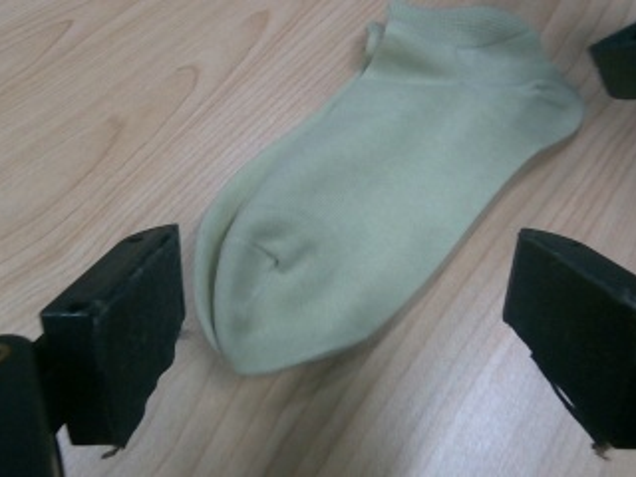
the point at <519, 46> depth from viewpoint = 7.9 inches.
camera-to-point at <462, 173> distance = 6.9 inches.
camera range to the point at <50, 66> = 7.4 inches.
